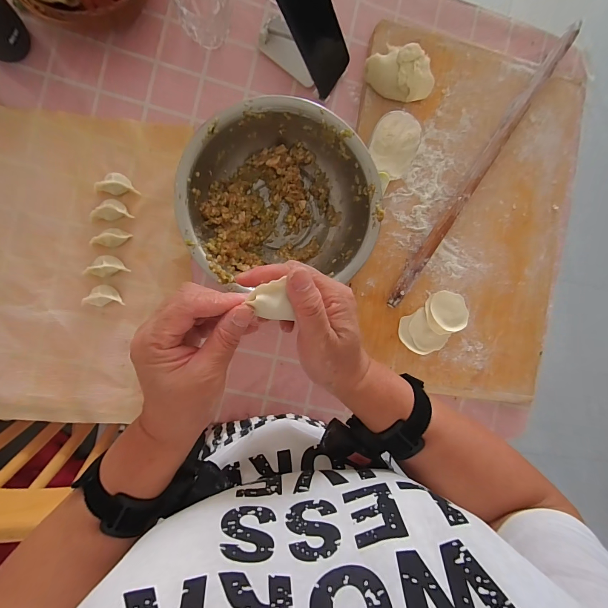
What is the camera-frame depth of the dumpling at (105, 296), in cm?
47.4
